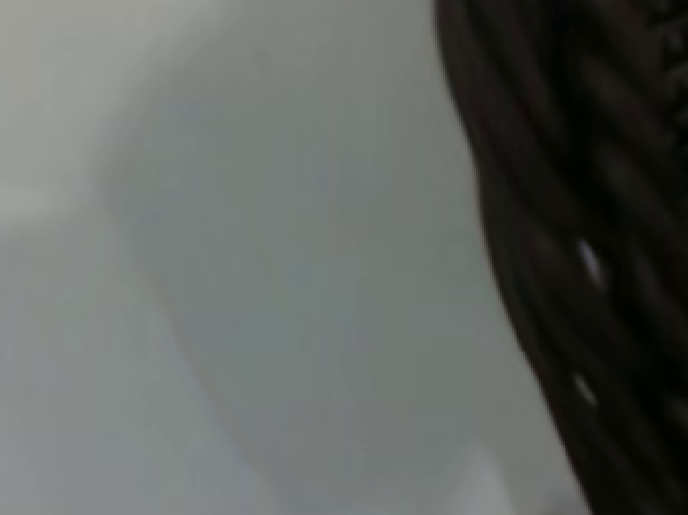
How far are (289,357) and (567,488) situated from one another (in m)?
0.06

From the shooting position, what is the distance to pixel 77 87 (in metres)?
0.20

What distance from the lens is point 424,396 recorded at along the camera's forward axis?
0.22 m

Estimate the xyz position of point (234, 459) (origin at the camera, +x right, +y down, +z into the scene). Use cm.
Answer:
(-2.0, 3.7, 21.9)

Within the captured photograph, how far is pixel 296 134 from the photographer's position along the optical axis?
207mm

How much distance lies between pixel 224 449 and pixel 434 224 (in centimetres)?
5.6

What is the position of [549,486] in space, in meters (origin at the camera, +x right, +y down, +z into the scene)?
(0.039, 0.043, 0.226)

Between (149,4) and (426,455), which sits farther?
(426,455)

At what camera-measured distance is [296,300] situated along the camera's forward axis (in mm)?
214

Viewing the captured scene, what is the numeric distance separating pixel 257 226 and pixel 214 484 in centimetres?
5.0

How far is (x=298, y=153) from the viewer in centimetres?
20.8

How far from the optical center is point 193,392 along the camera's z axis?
216 mm

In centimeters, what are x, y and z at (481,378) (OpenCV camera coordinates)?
(2.5, 2.2, 22.0)

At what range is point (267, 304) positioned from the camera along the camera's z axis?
0.699ft

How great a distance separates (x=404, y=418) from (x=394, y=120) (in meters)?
0.06

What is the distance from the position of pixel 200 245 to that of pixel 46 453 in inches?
1.90

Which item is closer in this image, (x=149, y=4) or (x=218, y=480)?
(x=149, y=4)

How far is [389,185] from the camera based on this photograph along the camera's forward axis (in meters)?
0.21

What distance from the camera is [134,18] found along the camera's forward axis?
200 mm

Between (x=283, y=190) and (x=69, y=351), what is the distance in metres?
0.05
